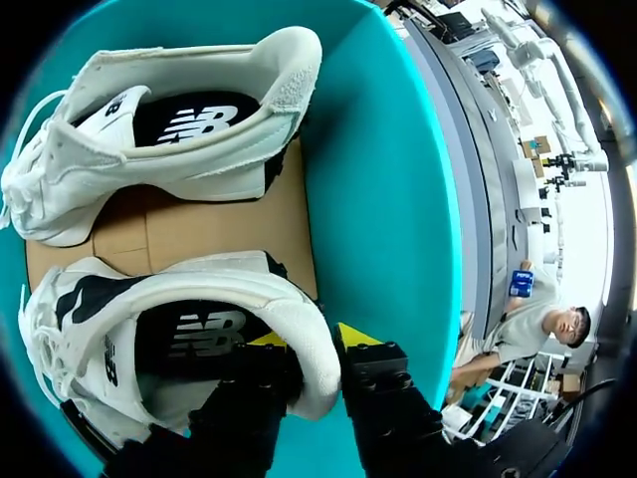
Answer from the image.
**Question:** The spot at pixel (401,322) vs the spot at pixel (399,351): is the first one nearer the camera? True or false?
**Answer:** false

**Question:** Compared with the spot at pixel (483,294), is the spot at pixel (161,290) farther from the camera? True or false?
**Answer:** false

**Question:** The spot at pixel (410,135) — depth? Reply in plain English.
**Answer:** The range from the camera to the spot at pixel (410,135) is 83 millimetres.

**Question:** From where this photo was taken, how far away is the spot at pixel (167,146)? Reply in plain English.
**Answer:** The depth of the spot at pixel (167,146) is 70 millimetres.

**Question:** what is distance of the spot at pixel (321,396) to the camera
Reply in plain English.
**Answer:** From the look of it, the spot at pixel (321,396) is 66 millimetres from the camera.

